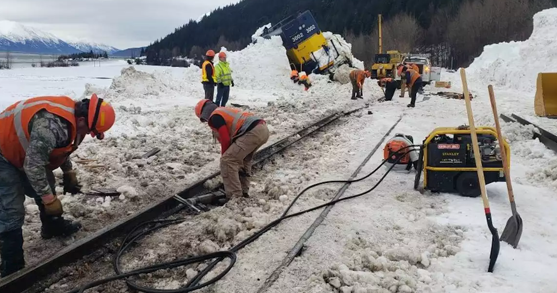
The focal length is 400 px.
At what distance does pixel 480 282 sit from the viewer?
3.19 m

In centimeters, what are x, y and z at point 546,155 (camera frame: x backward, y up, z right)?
(-685, -15, 458)

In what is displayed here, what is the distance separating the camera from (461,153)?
5104 mm

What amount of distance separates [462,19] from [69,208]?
53597 mm

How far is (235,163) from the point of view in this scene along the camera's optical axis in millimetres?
5088

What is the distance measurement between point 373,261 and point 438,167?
2.27 metres

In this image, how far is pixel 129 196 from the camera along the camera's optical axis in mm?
5377

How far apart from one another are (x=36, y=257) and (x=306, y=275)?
2.58 metres

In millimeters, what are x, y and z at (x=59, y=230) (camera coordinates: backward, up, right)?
(-4162, -871, -2262)

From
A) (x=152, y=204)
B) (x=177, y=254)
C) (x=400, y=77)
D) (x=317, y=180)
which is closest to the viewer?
(x=177, y=254)

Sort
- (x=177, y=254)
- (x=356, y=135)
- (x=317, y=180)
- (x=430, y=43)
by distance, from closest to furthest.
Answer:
1. (x=177, y=254)
2. (x=317, y=180)
3. (x=356, y=135)
4. (x=430, y=43)

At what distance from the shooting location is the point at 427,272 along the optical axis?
3.33 m

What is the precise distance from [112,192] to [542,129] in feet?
26.6

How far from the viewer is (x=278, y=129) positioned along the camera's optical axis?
10.2 m

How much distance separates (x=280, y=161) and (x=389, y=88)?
414 inches

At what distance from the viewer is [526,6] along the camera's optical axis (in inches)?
1647

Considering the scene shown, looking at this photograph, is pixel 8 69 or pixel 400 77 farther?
pixel 8 69

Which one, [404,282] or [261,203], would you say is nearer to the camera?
[404,282]

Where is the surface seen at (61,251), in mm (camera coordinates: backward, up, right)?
(-3684, -962, -1985)

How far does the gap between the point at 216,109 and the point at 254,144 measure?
2.11 feet

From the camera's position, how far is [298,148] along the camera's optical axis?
8263mm

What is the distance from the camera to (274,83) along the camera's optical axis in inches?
815

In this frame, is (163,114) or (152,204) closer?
(152,204)
